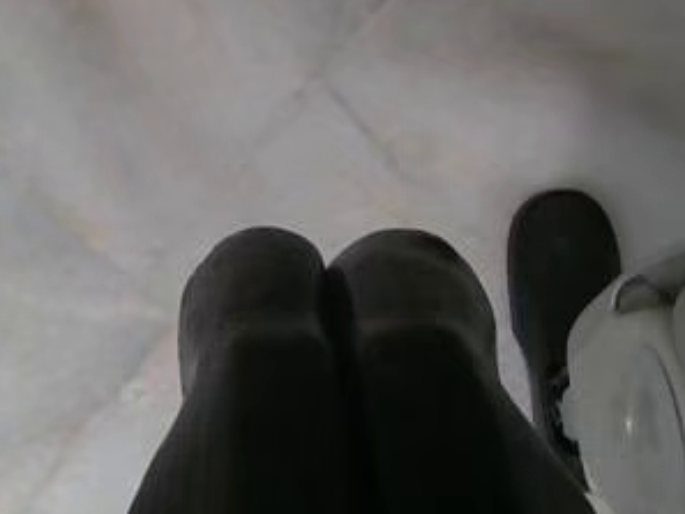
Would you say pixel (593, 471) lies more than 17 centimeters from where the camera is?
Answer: yes
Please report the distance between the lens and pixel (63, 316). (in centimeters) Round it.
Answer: 65 centimeters
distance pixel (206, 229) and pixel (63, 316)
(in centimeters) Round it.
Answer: 12 centimeters
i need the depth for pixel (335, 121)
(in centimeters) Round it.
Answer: 61 centimeters
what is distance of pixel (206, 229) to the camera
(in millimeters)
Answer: 628 millimeters
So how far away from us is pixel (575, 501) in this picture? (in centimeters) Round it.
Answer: 7 centimeters
